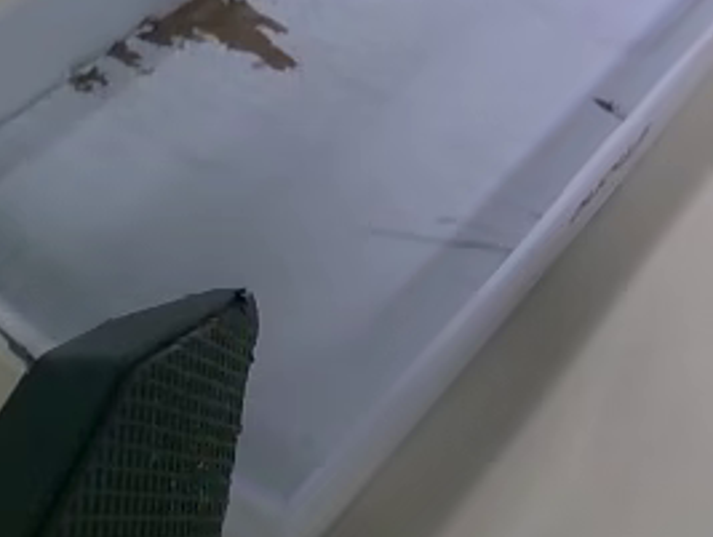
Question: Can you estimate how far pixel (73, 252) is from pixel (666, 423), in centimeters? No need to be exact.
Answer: My estimate is 12 cm.

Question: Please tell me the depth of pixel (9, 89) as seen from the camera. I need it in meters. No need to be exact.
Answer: Its depth is about 0.22 m.

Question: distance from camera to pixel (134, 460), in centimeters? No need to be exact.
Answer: Depth: 8 cm.

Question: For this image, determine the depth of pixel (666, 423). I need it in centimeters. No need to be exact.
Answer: Around 20 cm.

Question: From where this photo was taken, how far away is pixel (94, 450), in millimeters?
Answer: Maybe 70 mm.

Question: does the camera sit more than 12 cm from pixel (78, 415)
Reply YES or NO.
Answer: NO

